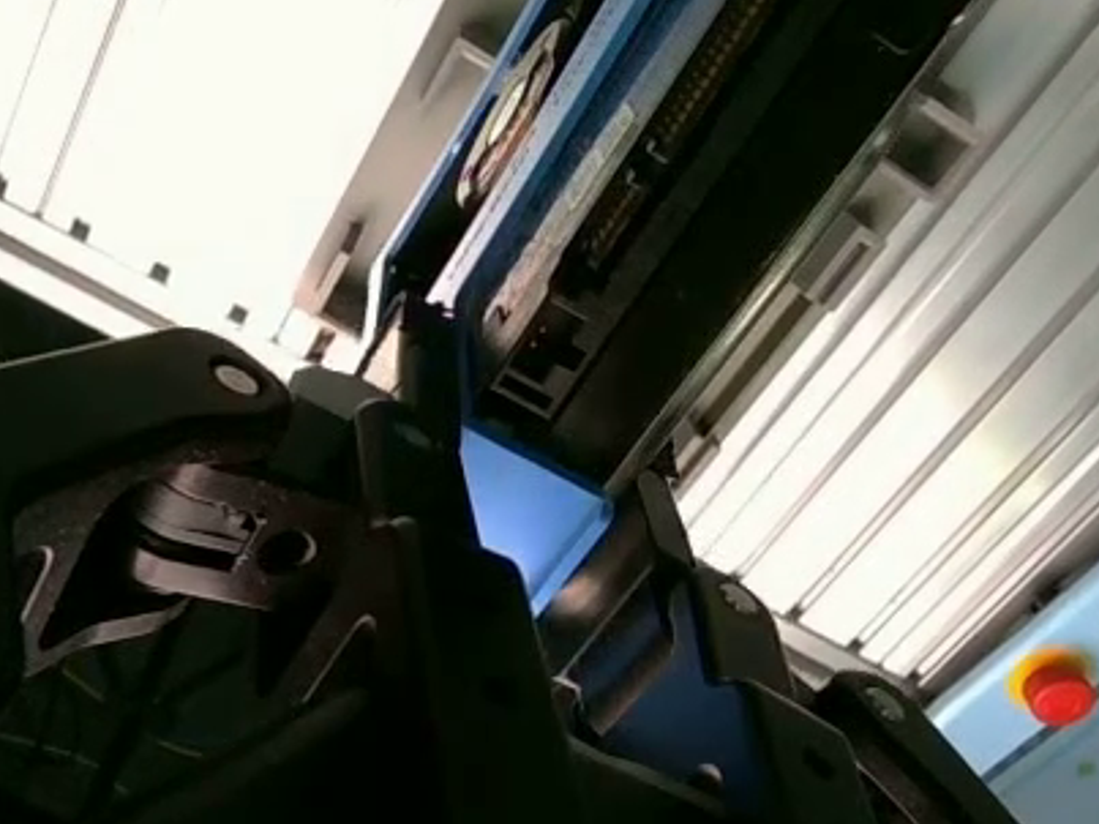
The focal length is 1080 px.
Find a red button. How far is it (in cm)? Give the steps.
Location: (1054, 691)
Edge pixels: (1036, 671), (1085, 720)
Apparent size = sqrt((1085 - 1036)**2 + (720 - 671)**2) = 69 px
Physical size ~ 3.1 cm
Depth = focal length * physical size / apparent size = 1080 * 3.1 / 69 = 48.5 cm
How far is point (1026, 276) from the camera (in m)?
0.463
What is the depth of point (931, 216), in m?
0.453
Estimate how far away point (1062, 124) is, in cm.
43.2
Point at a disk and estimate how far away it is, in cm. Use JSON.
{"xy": [639, 151], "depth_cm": 12.8}
